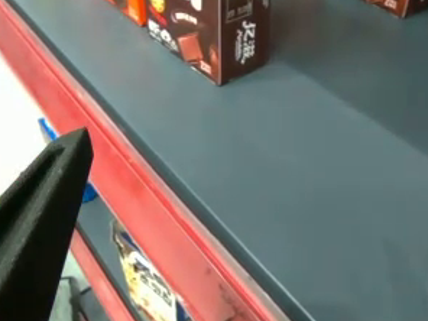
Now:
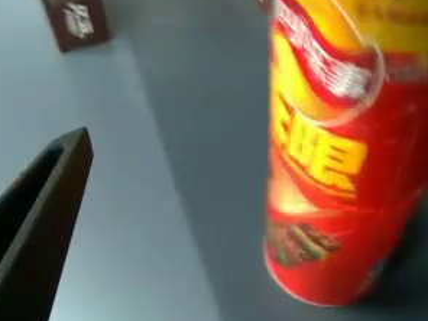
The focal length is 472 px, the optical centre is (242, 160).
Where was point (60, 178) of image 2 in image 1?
on the gripper
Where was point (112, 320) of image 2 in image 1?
out of view
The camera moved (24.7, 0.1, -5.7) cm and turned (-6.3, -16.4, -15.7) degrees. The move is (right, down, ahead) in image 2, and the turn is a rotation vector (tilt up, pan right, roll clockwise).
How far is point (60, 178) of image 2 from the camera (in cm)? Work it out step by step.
In image 1: it moves with the camera, so can't triangulate
Estimated depth: about 9.8 cm
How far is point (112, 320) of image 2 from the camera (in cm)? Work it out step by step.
In image 1: out of view, so can't triangulate
Estimated depth: about 25.1 cm
